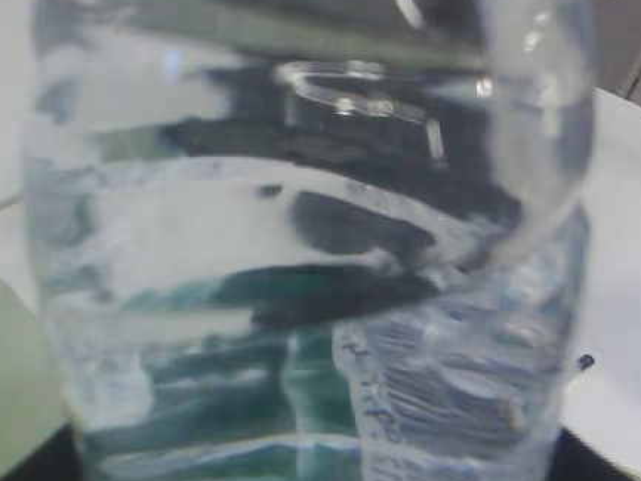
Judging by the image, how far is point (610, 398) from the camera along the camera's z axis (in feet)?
1.459

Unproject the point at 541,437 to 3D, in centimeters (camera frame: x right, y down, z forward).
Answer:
(2.7, 2.4, 9.2)

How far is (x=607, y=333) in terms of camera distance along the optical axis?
0.492 metres

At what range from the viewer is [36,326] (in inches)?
12.59

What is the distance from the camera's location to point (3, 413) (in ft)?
1.062

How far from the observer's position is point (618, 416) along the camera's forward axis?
17.15 inches

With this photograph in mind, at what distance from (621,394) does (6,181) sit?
0.409 m

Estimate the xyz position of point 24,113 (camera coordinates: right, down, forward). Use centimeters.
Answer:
(-22.2, -9.6, 53.9)

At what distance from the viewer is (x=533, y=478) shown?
0.081 m

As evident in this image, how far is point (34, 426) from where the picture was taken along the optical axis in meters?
0.317

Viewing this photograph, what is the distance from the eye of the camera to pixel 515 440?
90mm

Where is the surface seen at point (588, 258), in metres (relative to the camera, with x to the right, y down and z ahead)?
(0.200, 0.013, 0.556)

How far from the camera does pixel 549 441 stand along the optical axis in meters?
0.092
